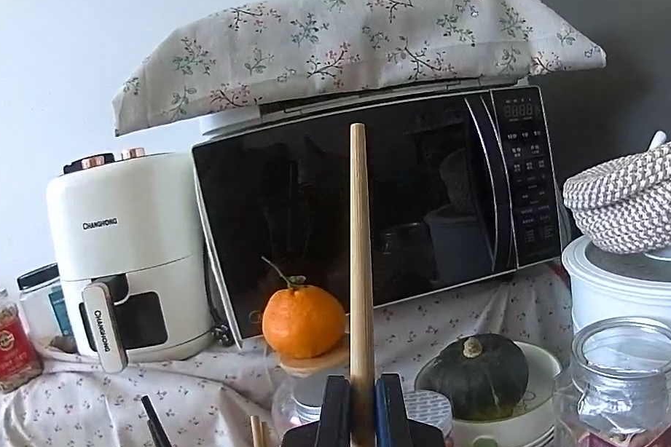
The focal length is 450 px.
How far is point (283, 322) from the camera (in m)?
0.422
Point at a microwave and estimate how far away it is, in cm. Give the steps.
Position in the image: (465, 194)
Edge pixels: (356, 103), (405, 299)
Size in the image = √((405 - 356)² + (299 - 103)²) = 202 px
True size ≈ 24.7 cm
Distance from the camera = focal length · true size / size in the image = 450 · 24.7 / 202 = 55.0 cm
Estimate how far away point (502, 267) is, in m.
0.572
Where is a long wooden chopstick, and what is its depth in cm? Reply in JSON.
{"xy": [360, 185], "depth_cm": 16.8}
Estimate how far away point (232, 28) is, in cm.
42.7
